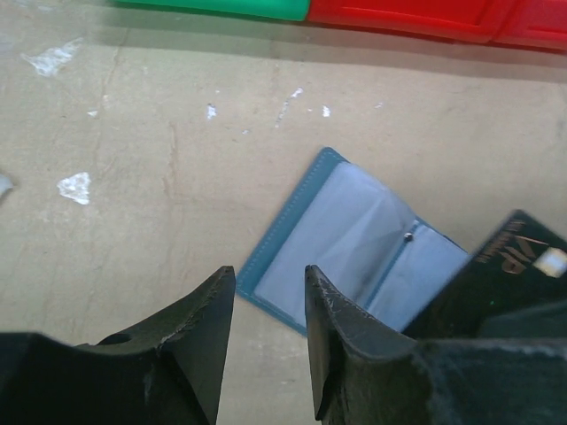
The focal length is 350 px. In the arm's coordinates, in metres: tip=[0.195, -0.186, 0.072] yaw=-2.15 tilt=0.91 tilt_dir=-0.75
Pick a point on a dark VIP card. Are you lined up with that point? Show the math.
Dark VIP card: pixel (515, 274)
Where the gripper would land, going straight down: (252, 263)
Gap right in the picture ≈ 0.109 m
Gap up in the picture ≈ -0.002 m
Picture right, in the arm's axes = (cos(yaw), sin(yaw)) = (cos(-2.15), sin(-2.15)) = (-0.547, -0.837)
Picture up, in the arm's axes = (-sin(yaw), cos(yaw)) = (0.837, -0.547)
Move = gap right × picture right + gap up × picture up = 0.109 × (-0.547, -0.837) + (-0.002) × (0.837, -0.547) = (-0.061, -0.090) m
Target = tip + move = (0.195, -0.186) + (-0.061, -0.090) = (0.134, -0.276) m
Length of the move = √((-0.061)² + (-0.090)²) = 0.109 m
Lined up (within 0.02 m)? 0.109 ≥ 0.02, so no
